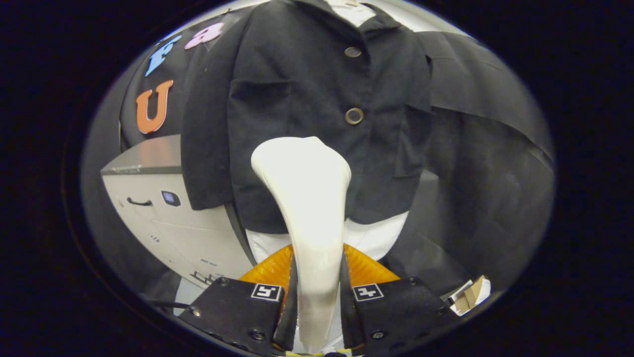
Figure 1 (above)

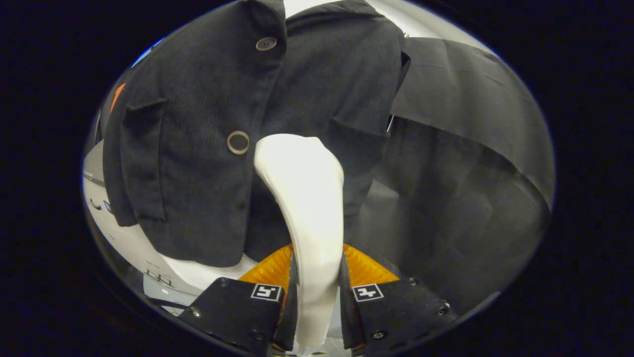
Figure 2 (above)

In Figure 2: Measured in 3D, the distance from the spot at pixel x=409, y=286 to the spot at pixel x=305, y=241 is 7.8cm.
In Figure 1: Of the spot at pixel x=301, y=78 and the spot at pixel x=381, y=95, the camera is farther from the spot at pixel x=381, y=95.
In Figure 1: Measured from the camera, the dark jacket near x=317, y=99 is 17.7cm away.
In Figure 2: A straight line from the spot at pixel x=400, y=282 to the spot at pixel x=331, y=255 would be 5.5cm long.
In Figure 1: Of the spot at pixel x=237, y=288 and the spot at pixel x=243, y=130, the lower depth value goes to the spot at pixel x=237, y=288.
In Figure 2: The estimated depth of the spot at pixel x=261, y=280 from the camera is 7.4cm.
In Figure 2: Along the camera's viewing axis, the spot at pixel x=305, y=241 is 10.3cm out.
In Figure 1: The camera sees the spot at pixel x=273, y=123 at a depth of 17.8cm.
